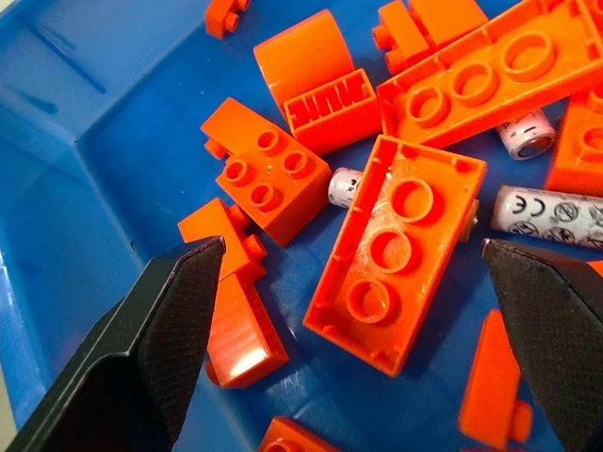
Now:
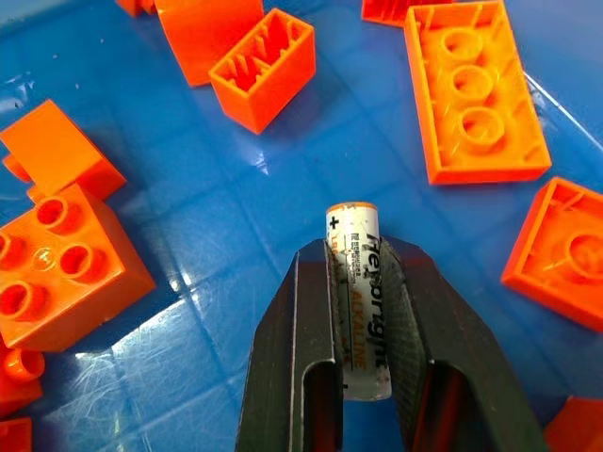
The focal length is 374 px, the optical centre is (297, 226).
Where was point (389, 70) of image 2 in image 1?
out of view
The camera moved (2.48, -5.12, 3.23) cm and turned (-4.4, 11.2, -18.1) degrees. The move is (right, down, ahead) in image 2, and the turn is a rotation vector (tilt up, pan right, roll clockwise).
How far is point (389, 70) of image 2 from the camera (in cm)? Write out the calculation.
In image 1: out of view, so can't triangulate
Depth by eye ≈ 13.2 cm
